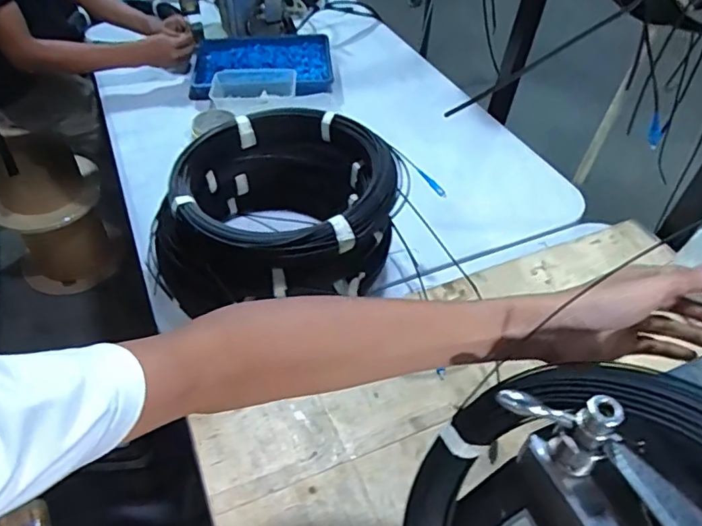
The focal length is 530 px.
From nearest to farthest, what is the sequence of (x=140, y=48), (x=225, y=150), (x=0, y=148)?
(x=225, y=150), (x=140, y=48), (x=0, y=148)

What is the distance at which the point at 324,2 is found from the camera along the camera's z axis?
1.498 meters

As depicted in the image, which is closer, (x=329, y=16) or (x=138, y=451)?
(x=138, y=451)

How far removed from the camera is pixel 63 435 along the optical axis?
0.260m

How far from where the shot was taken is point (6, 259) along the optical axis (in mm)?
1976

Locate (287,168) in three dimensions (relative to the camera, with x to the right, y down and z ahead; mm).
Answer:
(-103, -153, 854)

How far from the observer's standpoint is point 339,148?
0.825 metres

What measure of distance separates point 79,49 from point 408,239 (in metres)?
0.832

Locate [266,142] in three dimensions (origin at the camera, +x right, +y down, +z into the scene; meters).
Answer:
(-0.132, -0.187, 0.818)

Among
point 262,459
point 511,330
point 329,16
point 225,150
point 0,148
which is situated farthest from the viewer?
point 329,16

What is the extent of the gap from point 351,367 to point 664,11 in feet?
2.242

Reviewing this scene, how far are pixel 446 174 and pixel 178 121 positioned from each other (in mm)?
613

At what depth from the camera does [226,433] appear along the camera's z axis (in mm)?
622

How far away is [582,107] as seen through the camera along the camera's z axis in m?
1.794

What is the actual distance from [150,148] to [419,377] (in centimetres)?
77.7

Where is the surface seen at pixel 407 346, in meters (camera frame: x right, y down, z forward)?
(0.041, 0.062, 0.399)

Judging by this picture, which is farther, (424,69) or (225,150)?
(424,69)

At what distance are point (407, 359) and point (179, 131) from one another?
3.071 feet

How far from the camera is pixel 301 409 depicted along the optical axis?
64.7 centimetres

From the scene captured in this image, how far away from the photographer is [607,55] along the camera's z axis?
1.648 metres

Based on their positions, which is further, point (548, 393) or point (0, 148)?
point (0, 148)

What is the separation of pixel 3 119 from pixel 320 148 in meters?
0.999

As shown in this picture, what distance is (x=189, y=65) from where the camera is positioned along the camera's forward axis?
4.200 ft
